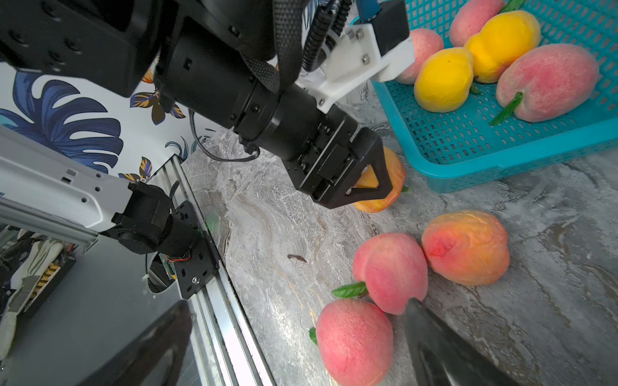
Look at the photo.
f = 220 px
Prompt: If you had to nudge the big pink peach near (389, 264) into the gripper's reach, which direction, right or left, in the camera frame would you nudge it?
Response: left

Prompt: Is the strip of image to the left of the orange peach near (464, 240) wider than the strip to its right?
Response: yes

